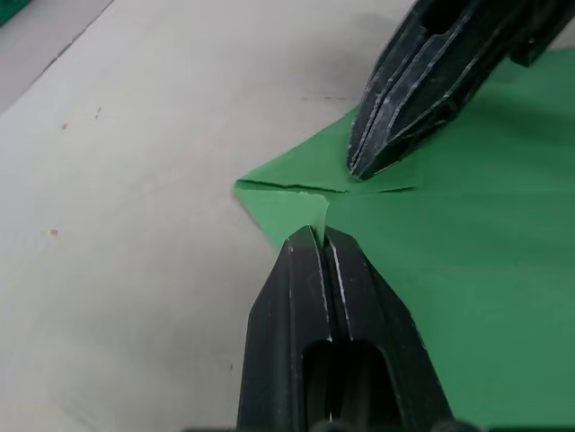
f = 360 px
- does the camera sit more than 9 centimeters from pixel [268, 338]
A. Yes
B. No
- B. No
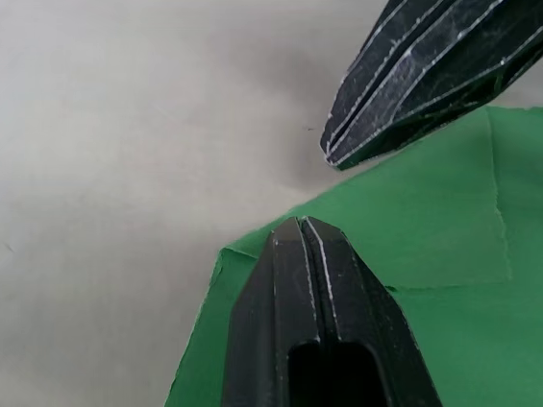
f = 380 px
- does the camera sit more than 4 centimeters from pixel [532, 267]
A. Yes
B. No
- A. Yes
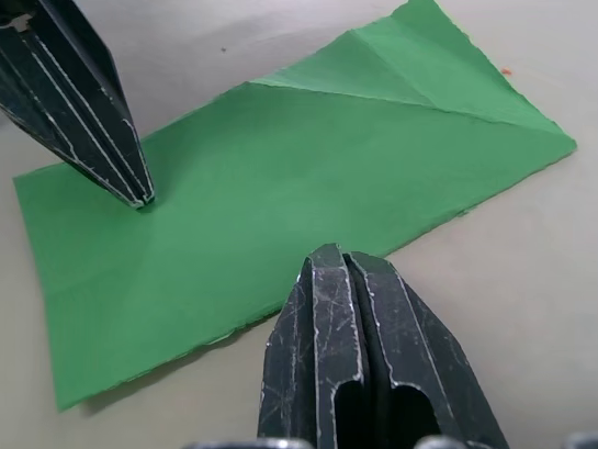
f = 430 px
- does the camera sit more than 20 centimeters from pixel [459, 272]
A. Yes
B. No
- B. No
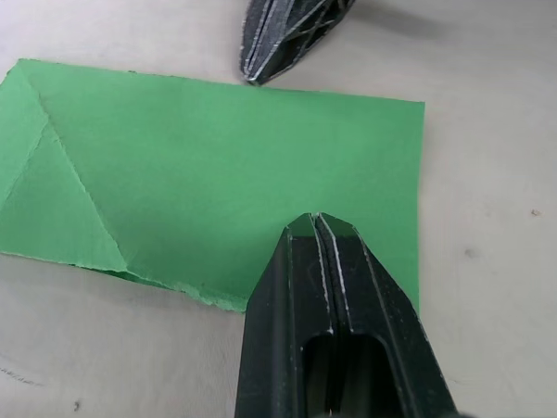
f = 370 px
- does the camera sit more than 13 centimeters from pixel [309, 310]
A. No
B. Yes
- A. No
